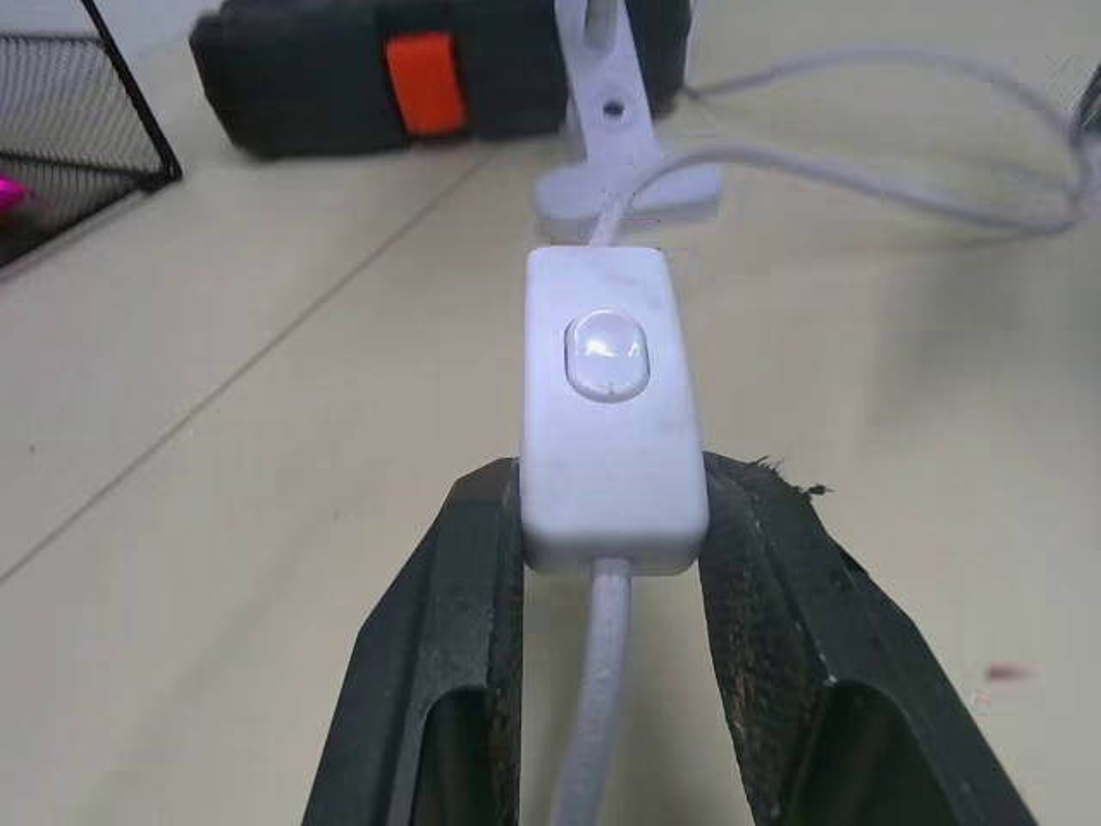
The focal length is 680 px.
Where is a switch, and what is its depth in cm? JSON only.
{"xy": [608, 400], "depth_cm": 9.0}
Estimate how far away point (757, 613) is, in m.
0.070
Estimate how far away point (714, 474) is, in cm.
8.5
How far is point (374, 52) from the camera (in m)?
0.295
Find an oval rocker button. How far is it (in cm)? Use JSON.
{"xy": [608, 353], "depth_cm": 9.4}
